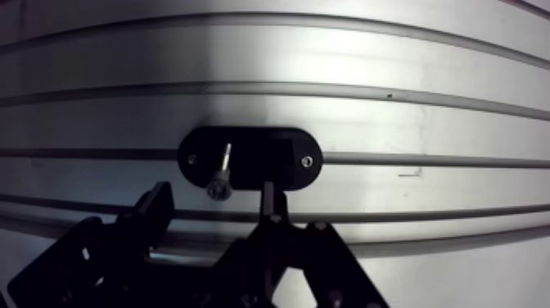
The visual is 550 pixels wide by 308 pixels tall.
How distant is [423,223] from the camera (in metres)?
0.249

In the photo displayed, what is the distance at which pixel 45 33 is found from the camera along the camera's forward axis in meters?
0.198

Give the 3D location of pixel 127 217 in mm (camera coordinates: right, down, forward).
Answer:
(-64, 24, 127)

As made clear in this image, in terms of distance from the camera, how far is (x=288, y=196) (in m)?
0.240

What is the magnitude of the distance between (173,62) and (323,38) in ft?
0.353

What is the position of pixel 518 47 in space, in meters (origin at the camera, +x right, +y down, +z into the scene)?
(0.219, -0.102, 0.200)

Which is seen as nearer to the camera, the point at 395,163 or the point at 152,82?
the point at 152,82

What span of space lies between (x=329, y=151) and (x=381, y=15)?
0.358 ft

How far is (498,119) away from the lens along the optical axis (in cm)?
22.0

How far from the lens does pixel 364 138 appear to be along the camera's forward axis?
8.92 inches

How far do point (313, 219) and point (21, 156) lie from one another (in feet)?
0.916

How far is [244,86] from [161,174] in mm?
93

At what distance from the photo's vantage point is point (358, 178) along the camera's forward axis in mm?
236

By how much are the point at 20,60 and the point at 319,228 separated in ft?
0.933

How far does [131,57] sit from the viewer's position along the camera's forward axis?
20.8 centimetres

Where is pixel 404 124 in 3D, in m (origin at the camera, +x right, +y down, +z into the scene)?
(0.101, -0.029, 0.223)

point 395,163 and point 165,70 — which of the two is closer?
point 165,70

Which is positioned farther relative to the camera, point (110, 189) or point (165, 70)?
point (110, 189)

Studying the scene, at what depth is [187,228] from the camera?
0.250 metres

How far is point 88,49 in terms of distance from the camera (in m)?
0.205

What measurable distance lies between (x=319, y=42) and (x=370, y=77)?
0.146 feet
